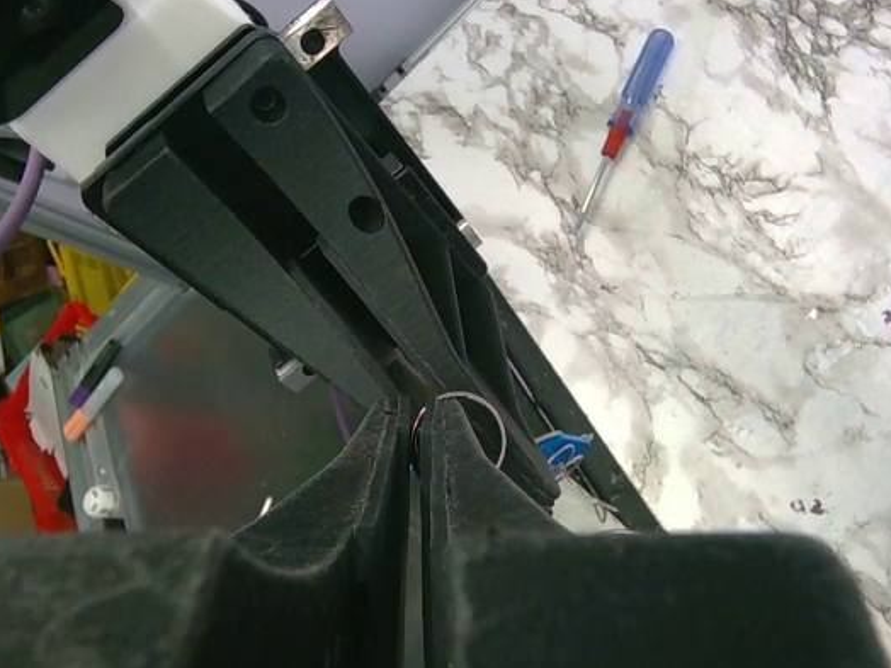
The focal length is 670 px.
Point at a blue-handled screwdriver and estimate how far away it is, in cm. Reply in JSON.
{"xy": [655, 53], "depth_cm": 56.9}
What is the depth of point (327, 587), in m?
0.042
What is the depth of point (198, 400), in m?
0.788
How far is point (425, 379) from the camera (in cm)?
15.8
